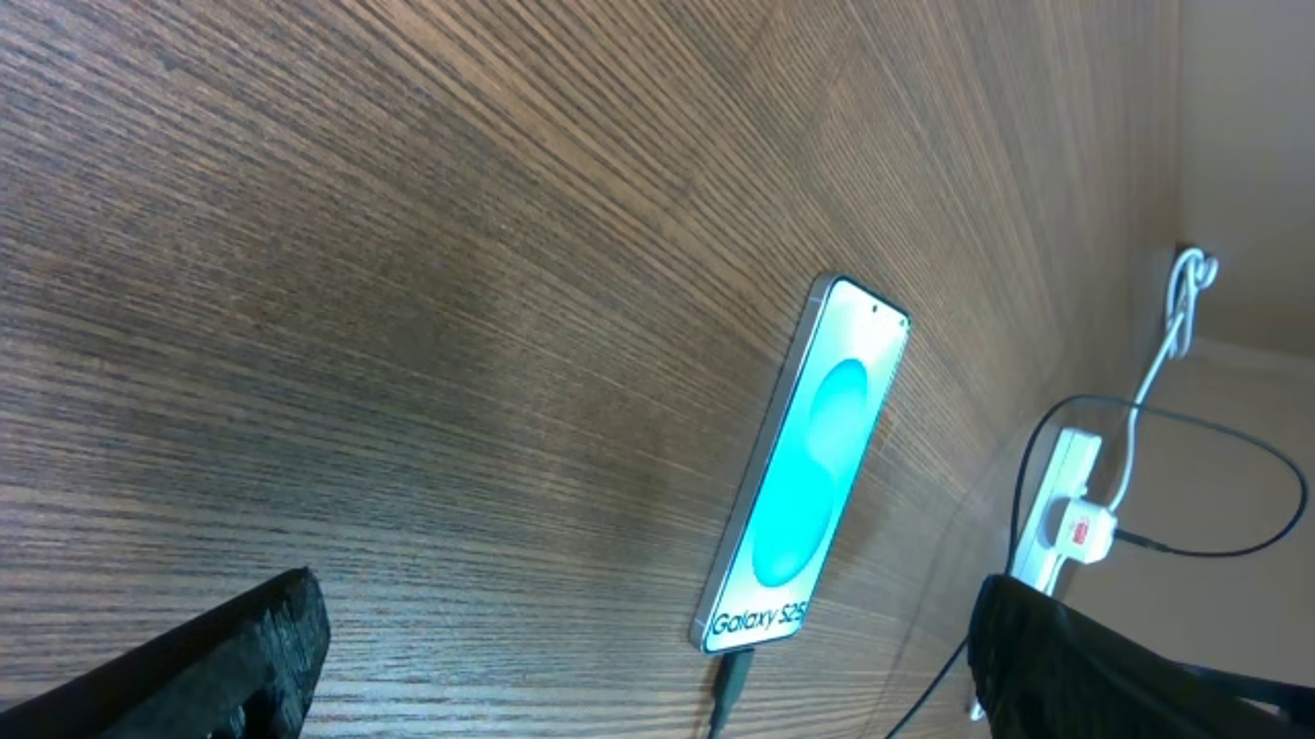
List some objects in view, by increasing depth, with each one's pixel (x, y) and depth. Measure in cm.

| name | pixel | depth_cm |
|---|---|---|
| silver smartphone | [845, 354] | 24.8 |
| black charging cable | [734, 668] | 26.8 |
| white power adapter | [1085, 530] | 54.6 |
| white power strip | [1061, 526] | 56.2 |
| white cable | [1192, 271] | 74.6 |

